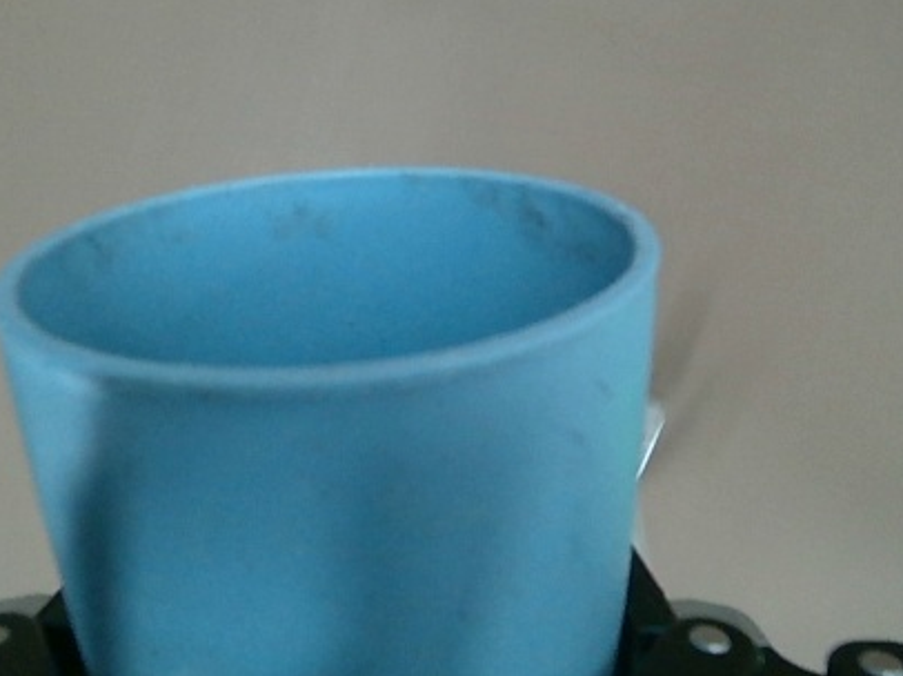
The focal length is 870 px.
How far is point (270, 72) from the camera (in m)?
0.470
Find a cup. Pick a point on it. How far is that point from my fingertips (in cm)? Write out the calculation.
Where the fingertips would meet: at (375, 568), depth ≈ 16.4 cm
Cup: at (330, 405), depth ≈ 8.3 cm
Ahead = object depth - fingertip depth = 8.3 - 16.4 = -8.1 cm
Right of the fingertips ≈ 0.1 cm
Down from the fingertips ≈ -4.7 cm
Straight-line distance = √(ahead² + right² + down²) = √((-8.1)² + 0.1² + (-4.7)²) = 9.4 cm
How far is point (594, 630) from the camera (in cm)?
11.2
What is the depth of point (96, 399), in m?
0.087
